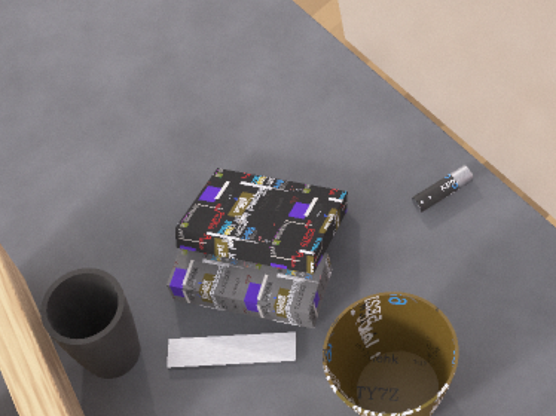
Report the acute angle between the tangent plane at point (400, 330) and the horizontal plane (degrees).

76

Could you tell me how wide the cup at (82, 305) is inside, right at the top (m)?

0.052

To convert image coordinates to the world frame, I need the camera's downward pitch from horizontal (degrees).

59

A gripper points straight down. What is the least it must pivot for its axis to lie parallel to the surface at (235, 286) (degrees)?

90

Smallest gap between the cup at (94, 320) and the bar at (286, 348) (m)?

0.022

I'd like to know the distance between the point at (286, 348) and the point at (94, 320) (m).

0.147

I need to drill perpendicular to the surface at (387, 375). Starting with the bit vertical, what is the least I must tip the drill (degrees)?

0

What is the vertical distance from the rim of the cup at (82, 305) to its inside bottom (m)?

0.075

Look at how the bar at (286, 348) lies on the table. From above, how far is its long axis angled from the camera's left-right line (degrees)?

1

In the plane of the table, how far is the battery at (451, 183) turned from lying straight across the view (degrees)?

31

